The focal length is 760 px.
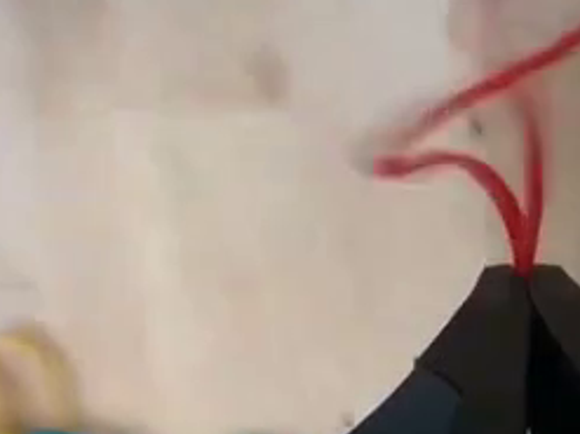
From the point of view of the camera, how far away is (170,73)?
0.194 m

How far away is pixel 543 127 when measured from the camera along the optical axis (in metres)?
0.159

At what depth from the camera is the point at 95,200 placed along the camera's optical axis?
0.213m

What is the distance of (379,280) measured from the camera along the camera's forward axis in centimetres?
18.5

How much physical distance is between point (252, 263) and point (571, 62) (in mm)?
93

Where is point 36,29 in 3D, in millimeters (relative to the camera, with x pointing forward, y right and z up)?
(207, -62, 48)

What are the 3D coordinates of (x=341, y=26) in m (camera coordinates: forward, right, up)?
(0.173, 0.012, 0.043)

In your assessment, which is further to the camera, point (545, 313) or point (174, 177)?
point (174, 177)

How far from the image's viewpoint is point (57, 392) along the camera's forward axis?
0.773 feet

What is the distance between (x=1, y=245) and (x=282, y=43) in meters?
0.103

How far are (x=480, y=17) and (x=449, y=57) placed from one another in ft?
0.036

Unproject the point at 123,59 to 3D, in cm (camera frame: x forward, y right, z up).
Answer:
(19.8, -4.0, 3.9)

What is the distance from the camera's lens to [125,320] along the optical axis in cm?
21.9

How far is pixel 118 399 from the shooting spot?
22.8 cm

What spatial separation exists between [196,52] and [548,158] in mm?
88

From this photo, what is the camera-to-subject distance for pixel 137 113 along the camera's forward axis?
201mm

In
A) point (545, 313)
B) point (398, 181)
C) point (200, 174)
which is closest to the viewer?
point (545, 313)

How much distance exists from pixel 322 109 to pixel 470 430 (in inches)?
4.97

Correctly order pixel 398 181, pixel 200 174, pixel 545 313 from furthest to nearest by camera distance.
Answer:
1. pixel 200 174
2. pixel 398 181
3. pixel 545 313

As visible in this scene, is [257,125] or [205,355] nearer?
[257,125]

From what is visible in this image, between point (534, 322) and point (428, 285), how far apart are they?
0.096 meters

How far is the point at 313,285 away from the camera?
0.632ft
